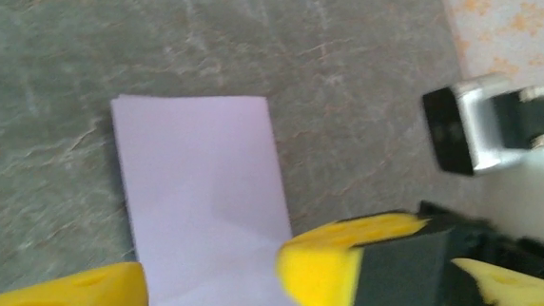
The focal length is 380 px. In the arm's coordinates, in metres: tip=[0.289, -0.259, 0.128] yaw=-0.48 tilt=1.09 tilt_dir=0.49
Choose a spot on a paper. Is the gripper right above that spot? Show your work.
Paper: at (202, 178)
Going straight down, the gripper lands at: (110, 283)
Gap right in the picture ≈ 0.042 m
Gap up in the picture ≈ 0.057 m
Picture right, in the arm's axes = (cos(yaw), sin(yaw)) = (cos(-0.48), sin(-0.48)) = (0.887, -0.462)
Picture up, in the arm's axes = (-sin(yaw), cos(yaw)) = (0.462, 0.887)
Move = gap right × picture right + gap up × picture up = 0.042 × (0.887, -0.462) + 0.057 × (0.462, 0.887) = (0.064, 0.031) m
Target = tip + move = (0.289, -0.259) + (0.064, 0.031) = (0.353, -0.228) m
Length of the move = √(0.064² + 0.031²) = 0.071 m
Lined up (within 0.02 m)? 0.071 ≥ 0.02, so no
